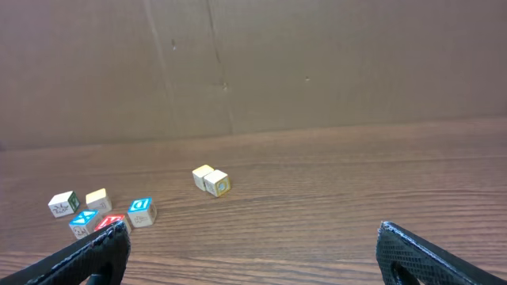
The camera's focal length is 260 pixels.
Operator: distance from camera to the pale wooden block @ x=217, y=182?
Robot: 42.2 cm
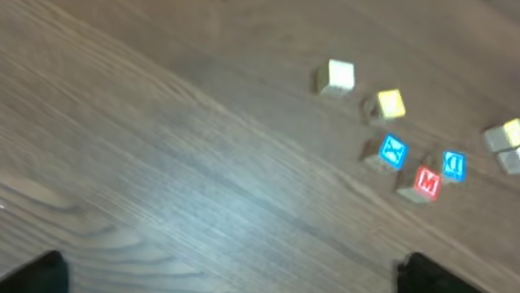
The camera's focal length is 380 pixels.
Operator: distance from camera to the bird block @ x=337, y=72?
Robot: 41.9 cm
